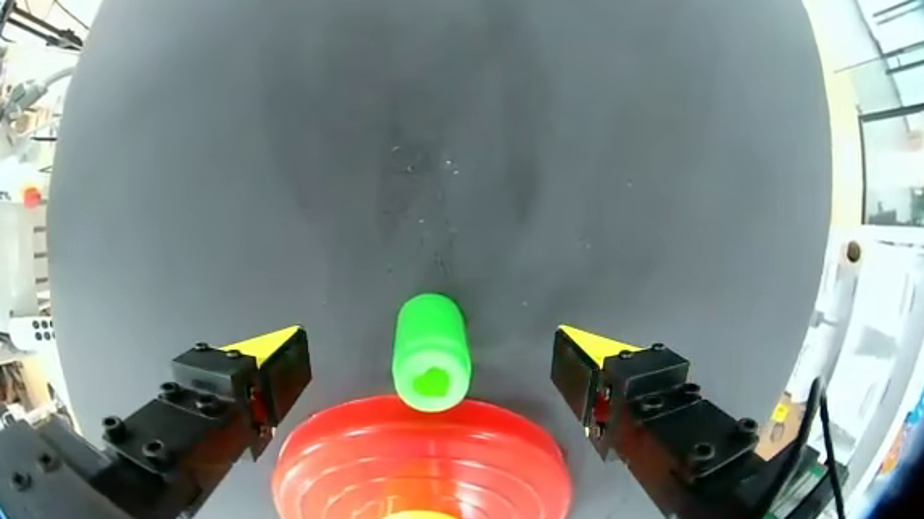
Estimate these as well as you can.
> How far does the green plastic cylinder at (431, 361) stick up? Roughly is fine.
0.06 metres.
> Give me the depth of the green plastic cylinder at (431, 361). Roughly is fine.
0.09 metres.
